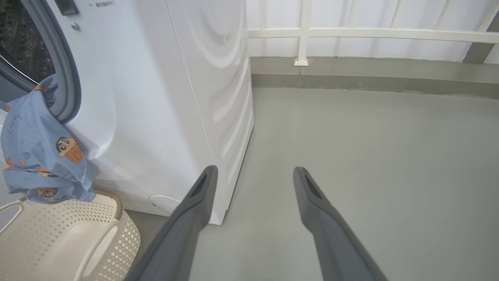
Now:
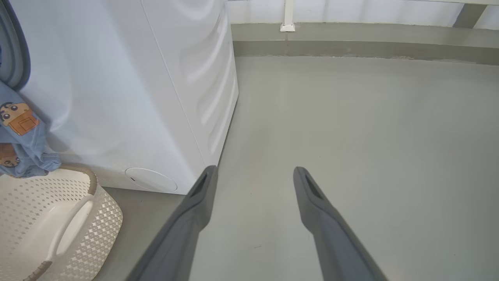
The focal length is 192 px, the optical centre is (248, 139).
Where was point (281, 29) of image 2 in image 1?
[295, 63]
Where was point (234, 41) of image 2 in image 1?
[252, 75]
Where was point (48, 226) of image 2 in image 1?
[69, 244]
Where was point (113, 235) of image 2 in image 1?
[131, 259]
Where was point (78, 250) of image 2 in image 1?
[100, 273]
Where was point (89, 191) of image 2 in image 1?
[116, 216]
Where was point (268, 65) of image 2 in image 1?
[281, 97]
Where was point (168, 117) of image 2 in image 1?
[195, 155]
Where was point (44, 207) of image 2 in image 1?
[67, 226]
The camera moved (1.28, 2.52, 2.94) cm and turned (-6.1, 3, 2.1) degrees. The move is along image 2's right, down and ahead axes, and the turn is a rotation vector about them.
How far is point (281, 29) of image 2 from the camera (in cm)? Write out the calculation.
In image 1: (295, 63)
Lens distortion: small
Corrected for the turn = (295, 63) rotated by (6.1, -3, -2.1) degrees = (283, 38)
Shift in y = 38 − 29 = 9 px, too small to triangulate
Depth ≈ 81.0 cm
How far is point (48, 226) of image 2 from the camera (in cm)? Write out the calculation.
In image 1: (69, 244)
Lens distortion: too large to triangulate
Depth ≈ 42.0 cm
